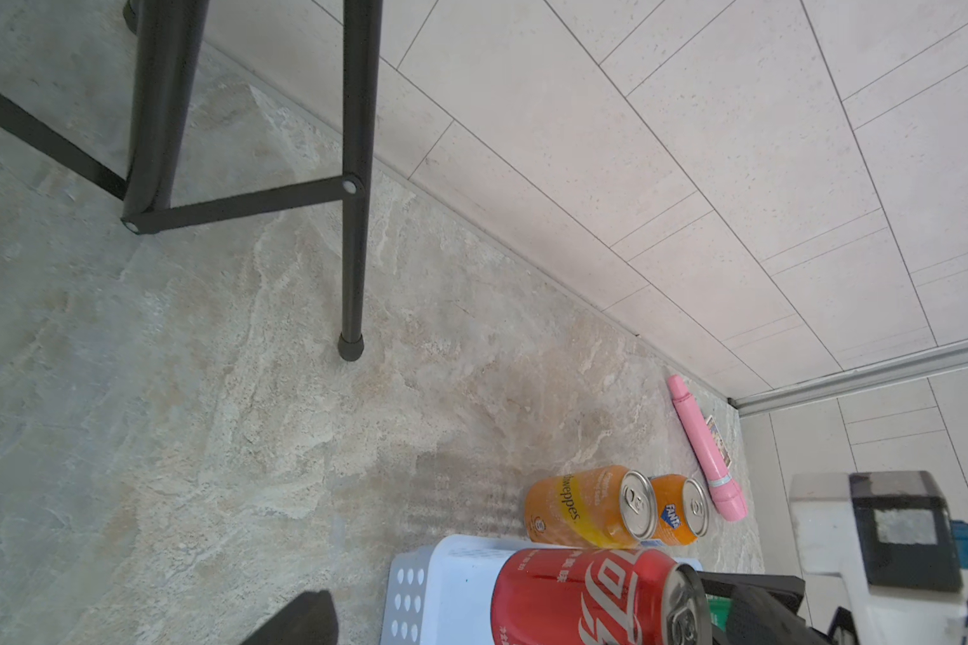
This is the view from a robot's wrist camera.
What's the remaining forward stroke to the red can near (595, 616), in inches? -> About 3.1 in.
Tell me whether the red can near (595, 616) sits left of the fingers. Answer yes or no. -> No.
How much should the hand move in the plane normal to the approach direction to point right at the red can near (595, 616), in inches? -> 1.2 in to the right; 4.7 in down.
